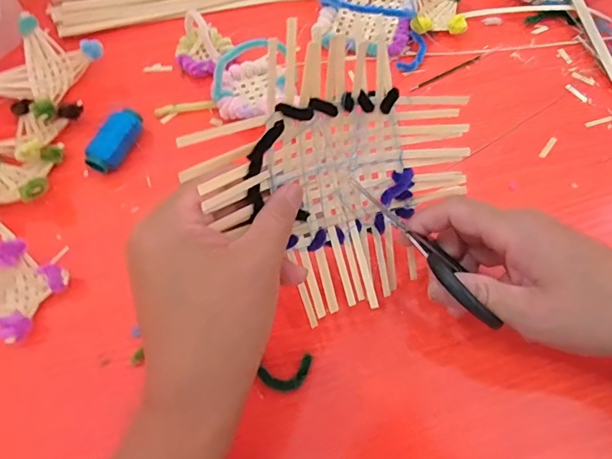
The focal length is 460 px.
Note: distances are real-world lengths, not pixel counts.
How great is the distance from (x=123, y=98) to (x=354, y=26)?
8.95 inches

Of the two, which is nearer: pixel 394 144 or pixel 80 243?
pixel 394 144

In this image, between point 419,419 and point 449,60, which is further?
point 449,60

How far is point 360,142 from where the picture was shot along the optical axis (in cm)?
27.5

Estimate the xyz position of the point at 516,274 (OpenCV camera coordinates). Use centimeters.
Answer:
(11.4, 2.4, 24.1)

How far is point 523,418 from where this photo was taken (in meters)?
0.287

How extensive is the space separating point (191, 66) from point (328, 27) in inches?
5.30

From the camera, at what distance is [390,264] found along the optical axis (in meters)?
0.302

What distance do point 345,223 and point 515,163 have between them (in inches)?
6.89

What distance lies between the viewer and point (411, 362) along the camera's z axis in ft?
0.996

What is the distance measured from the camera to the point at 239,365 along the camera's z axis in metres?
0.217

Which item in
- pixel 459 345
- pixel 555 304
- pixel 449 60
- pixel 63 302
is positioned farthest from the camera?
pixel 449 60

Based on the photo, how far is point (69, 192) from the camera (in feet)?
1.287

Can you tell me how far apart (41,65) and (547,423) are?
502 millimetres

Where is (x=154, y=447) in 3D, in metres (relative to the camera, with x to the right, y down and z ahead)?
(-0.059, 0.087, 0.208)

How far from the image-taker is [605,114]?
36.5 cm

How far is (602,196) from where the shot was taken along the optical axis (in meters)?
0.332

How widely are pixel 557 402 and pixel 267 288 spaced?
7.95 inches

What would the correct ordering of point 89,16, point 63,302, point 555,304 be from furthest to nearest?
point 89,16, point 63,302, point 555,304

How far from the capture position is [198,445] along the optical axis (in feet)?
0.681

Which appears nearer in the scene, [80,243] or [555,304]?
[555,304]

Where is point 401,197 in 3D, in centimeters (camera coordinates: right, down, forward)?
(6.3, -2.1, 29.3)

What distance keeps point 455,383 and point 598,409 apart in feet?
0.291
